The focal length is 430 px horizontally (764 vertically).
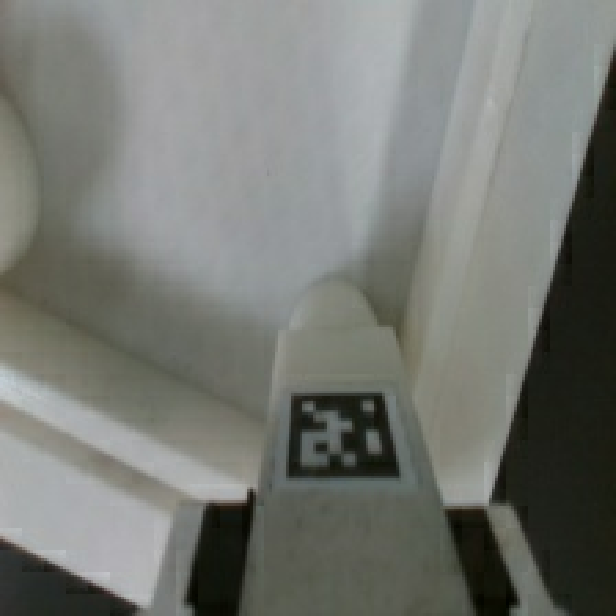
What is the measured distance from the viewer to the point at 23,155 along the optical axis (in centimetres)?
13.1

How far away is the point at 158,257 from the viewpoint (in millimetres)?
140

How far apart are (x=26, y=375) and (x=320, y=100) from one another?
9.5 centimetres

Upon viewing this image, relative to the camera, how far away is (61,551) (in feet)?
0.424

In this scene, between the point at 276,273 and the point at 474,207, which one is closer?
the point at 474,207

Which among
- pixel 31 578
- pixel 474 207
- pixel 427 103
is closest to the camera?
pixel 474 207

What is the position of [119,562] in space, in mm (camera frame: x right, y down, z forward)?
(-57, 43, 129)

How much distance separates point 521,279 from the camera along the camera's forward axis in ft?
0.372

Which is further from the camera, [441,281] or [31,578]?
[31,578]

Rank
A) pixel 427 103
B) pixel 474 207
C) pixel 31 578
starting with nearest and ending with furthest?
1. pixel 474 207
2. pixel 427 103
3. pixel 31 578

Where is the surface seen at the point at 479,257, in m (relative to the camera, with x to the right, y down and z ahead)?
(0.043, -0.007, 0.113)

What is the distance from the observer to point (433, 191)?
13.5 cm

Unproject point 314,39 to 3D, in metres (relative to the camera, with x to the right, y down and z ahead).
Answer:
(0.001, -0.044, 0.129)

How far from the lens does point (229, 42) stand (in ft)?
0.424

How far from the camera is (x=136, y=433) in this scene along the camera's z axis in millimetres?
123

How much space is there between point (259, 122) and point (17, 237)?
0.076 metres

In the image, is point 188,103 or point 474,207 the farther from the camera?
point 188,103

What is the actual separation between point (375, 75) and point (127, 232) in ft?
0.270

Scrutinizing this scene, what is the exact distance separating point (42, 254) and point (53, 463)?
0.040m

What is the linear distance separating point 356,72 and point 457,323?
0.168 ft

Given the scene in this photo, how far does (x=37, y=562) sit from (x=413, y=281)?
0.484 feet

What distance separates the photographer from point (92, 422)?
4.82 inches

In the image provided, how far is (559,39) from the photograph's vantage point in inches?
4.09
